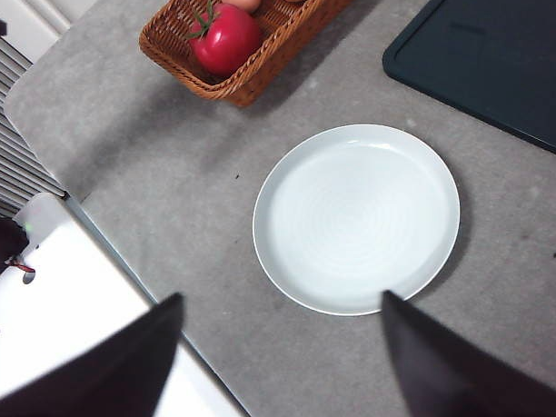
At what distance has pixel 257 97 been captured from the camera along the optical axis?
0.488 metres

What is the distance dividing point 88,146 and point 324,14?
35.4 cm

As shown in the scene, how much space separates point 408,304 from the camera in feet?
0.362

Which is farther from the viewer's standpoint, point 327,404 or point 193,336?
point 193,336

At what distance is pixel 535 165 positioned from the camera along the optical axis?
344 millimetres

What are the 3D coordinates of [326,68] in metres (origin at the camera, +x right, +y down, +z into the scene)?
(0.056, -0.160, 0.469)

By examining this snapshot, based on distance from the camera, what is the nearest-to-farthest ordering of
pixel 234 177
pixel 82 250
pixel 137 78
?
pixel 234 177
pixel 82 250
pixel 137 78

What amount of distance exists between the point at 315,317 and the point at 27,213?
0.423 metres

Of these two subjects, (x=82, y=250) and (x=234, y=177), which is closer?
(x=234, y=177)

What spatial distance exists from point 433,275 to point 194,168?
288 mm

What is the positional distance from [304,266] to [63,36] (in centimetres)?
62.2

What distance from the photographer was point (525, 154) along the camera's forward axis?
351 millimetres

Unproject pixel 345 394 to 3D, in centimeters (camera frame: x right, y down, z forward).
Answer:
(5.4, 14.7, 32.6)

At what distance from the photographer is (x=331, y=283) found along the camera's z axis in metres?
0.362

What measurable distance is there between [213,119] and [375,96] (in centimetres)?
19.5

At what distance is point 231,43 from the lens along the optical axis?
450mm

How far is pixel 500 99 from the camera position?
0.374 m

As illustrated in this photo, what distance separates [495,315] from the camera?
12.25 inches

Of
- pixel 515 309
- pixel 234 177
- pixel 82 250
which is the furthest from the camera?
pixel 82 250

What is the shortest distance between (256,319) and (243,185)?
0.473ft

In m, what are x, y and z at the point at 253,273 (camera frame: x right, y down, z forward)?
(-0.024, 0.063, 0.397)

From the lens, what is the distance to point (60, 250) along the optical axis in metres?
0.501

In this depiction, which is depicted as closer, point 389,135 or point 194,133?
point 389,135
